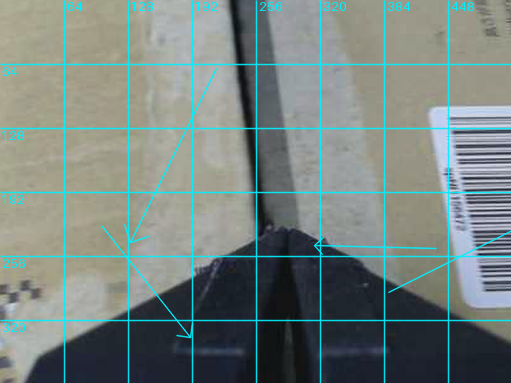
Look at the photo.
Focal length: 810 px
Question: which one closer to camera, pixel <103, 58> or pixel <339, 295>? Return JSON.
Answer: {"result": "pixel <339, 295>"}

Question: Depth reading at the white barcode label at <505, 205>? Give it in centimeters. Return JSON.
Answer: {"result_cm": 16.3}

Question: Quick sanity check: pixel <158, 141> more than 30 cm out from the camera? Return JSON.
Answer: {"result": false}

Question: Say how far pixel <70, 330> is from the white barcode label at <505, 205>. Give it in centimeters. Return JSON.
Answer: {"result_cm": 9.1}

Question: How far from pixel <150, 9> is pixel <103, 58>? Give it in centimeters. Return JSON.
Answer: {"result_cm": 1.7}

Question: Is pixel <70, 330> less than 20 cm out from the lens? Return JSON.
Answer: {"result": true}

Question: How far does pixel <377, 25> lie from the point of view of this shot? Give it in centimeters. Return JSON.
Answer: {"result_cm": 19.4}

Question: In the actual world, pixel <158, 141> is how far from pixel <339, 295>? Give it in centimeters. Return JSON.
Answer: {"result_cm": 7.4}

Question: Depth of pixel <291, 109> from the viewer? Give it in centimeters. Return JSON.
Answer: {"result_cm": 18.4}

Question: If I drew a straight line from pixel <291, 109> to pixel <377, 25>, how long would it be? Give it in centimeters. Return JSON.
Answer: {"result_cm": 3.1}

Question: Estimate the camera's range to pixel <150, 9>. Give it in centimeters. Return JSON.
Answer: {"result_cm": 18.8}

